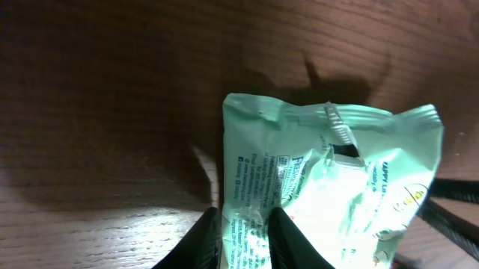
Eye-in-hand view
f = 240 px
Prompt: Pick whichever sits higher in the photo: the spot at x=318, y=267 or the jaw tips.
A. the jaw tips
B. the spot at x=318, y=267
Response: A

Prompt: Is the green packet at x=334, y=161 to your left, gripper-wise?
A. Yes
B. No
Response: B

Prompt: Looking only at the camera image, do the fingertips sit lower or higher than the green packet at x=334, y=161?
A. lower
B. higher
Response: A

